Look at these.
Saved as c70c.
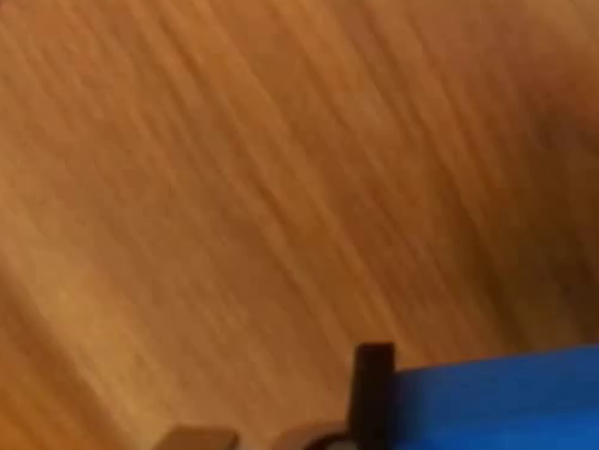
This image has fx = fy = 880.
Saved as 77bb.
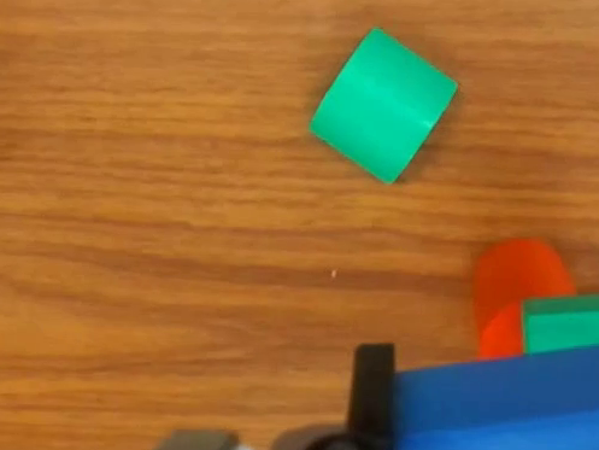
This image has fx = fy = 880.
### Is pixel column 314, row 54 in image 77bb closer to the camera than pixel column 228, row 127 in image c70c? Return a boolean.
false

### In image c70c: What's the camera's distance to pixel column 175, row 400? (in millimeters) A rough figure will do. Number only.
201

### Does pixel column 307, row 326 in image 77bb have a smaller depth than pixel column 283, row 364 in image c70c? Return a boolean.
false

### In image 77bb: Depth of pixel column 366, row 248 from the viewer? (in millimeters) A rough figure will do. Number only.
285

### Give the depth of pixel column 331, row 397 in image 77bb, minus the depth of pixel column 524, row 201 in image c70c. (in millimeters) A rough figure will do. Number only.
124

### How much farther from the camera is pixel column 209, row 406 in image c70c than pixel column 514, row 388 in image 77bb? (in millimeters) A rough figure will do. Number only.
60

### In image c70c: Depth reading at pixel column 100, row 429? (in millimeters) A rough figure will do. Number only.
206

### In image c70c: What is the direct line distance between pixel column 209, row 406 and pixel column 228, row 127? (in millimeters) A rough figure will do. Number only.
63

